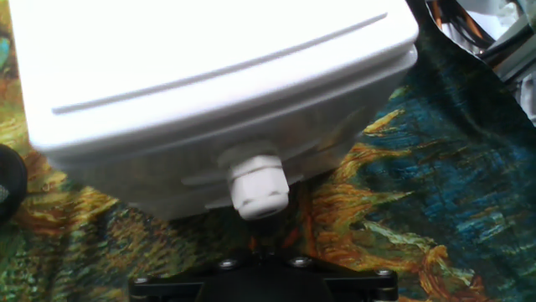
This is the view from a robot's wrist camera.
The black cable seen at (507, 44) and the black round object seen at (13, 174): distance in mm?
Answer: 429
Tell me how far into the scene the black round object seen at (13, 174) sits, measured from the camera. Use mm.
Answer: 335
